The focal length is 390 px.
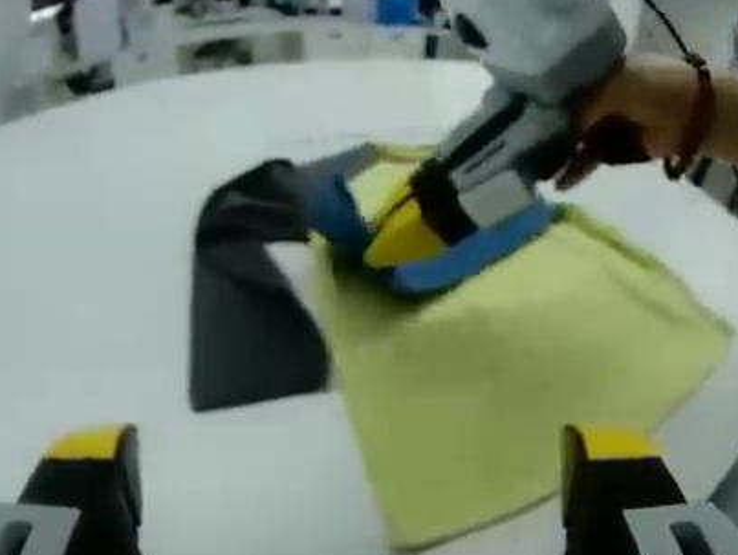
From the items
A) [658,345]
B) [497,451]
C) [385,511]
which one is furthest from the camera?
[658,345]

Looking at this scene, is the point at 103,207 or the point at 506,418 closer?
the point at 506,418

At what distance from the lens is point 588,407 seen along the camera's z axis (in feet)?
0.712

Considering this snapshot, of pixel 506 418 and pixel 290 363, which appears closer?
pixel 506 418

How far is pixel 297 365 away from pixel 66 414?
0.161 metres

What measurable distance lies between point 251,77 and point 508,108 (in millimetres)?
795

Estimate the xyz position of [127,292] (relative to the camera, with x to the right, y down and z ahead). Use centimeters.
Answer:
(-19.3, 1.3, 27.0)

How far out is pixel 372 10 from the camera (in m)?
2.362

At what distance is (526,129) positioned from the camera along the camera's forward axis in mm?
161

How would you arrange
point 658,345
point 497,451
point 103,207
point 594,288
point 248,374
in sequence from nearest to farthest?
1. point 497,451
2. point 248,374
3. point 658,345
4. point 594,288
5. point 103,207

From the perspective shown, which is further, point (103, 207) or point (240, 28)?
point (240, 28)

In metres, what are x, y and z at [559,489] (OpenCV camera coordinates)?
(0.109, 0.120, 0.177)

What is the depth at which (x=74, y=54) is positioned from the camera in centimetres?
154.2

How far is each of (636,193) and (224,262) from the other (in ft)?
1.847

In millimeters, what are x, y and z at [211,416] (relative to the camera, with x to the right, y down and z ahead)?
(-90, 81, 202)

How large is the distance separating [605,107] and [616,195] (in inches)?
15.66

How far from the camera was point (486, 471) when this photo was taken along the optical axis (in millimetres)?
187

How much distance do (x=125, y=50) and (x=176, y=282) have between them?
7.184 ft

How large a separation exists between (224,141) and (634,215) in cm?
56.9

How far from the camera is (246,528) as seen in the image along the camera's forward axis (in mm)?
157

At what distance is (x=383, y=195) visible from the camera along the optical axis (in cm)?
39.2

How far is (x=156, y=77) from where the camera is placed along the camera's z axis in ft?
5.828

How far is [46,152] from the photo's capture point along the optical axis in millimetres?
488
